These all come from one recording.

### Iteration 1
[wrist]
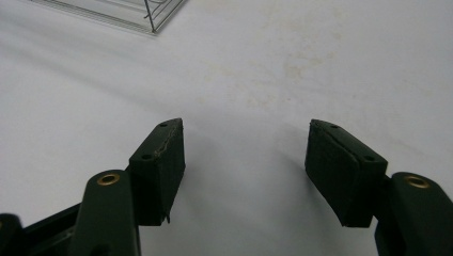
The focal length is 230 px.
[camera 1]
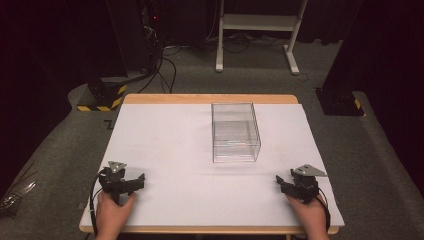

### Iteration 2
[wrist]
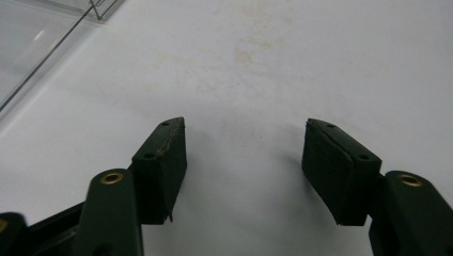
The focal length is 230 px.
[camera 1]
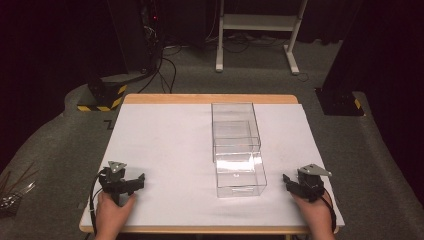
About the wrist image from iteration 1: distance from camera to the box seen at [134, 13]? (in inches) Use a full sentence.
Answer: In camera coordinates, the box seen at [134, 13] has a depth of 7 inches.
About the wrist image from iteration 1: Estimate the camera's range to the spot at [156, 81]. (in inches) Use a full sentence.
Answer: The spot at [156, 81] appears at a camera distance of 6 inches.
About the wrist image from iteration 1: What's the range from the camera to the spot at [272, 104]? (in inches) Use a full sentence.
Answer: The distance from the camera to the spot at [272, 104] is 6 inches.
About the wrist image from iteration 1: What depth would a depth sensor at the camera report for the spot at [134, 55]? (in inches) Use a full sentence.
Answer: Relative to the camera, the spot at [134, 55] sits at a depth of 6 inches.
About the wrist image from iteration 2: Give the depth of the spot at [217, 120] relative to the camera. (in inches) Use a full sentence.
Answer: The spot at [217, 120] lies at roughly 5 inches from the camera.
